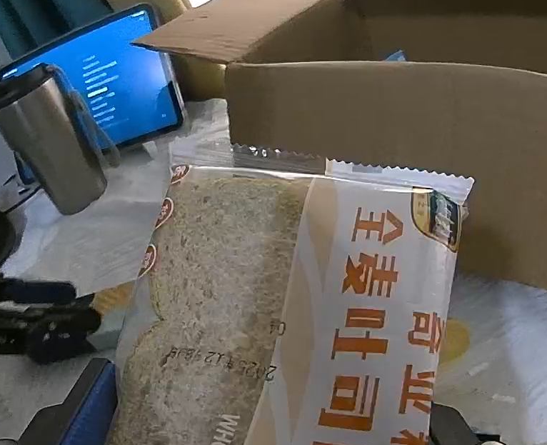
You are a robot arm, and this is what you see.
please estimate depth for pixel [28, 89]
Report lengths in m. about 0.371 m
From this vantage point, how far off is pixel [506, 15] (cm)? about 35.0 cm
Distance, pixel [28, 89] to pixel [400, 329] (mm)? about 417 mm
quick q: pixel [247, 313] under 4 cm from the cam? no
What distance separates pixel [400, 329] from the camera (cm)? about 9.1 cm
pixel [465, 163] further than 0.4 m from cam no
